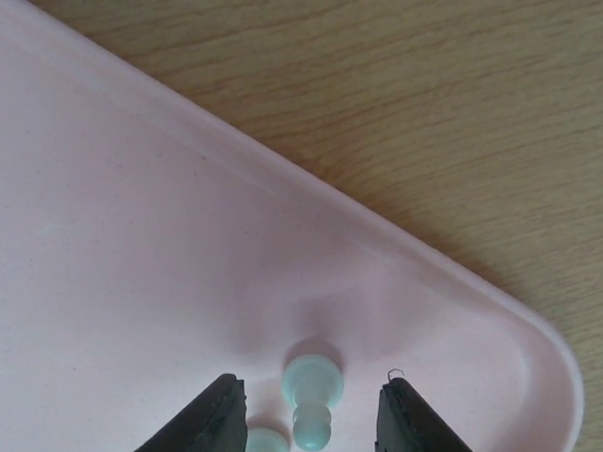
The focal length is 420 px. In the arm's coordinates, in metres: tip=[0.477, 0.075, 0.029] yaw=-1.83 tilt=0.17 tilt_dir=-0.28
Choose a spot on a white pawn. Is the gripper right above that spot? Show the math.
White pawn: pixel (312, 400)
Going straight down, the gripper lands at: (316, 400)
Error right in the picture ≈ -0.001 m
Error up in the picture ≈ 0.000 m
Picture right, in the arm's axes = (cos(yaw), sin(yaw)) = (cos(-1.83), sin(-1.83)) = (-0.256, -0.967)
Picture up, in the arm's axes = (-sin(yaw), cos(yaw)) = (0.967, -0.256)
Move = error right * picture right + error up * picture up = -0.001 * (-0.256, -0.967) + 0.000 * (0.967, -0.256) = (0.000, 0.001) m
Goal = tip + move = (0.477, 0.075) + (0.000, 0.001) = (0.477, 0.076) m
Length of the move = sqrt(0.000^2 + 0.001^2) = 0.001 m
Lined up (within 0.02 m)? 0.001 < 0.02, so yes
